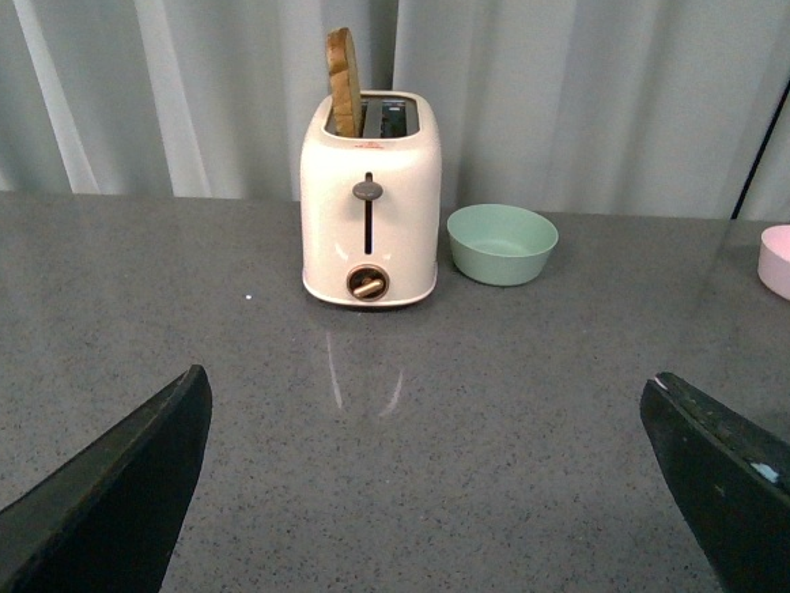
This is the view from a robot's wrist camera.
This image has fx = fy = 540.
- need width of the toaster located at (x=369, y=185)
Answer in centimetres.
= 12.3
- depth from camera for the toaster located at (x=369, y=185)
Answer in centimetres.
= 43.8
